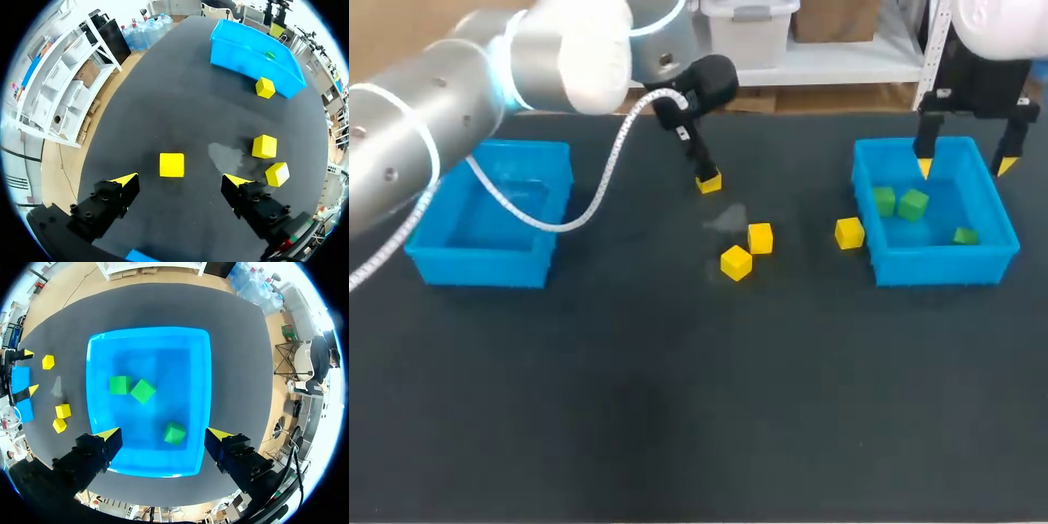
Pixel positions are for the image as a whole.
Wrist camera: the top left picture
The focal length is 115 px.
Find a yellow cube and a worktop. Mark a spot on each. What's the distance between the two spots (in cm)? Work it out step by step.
Yellow cube: at (171, 165), depth ≈ 14.2 cm
Worktop: at (163, 99), depth ≈ 20.3 cm
Offset in the image plane ≈ 10.6 cm
Depth offset = 20.3 - 14.2 = 6.1 cm
Distance = √(offset in the image plane² + depth offset²) = √(10.6² + 6.1²) = 12.2 cm
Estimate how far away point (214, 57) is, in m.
0.19
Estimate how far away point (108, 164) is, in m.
0.18
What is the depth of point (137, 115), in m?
0.20
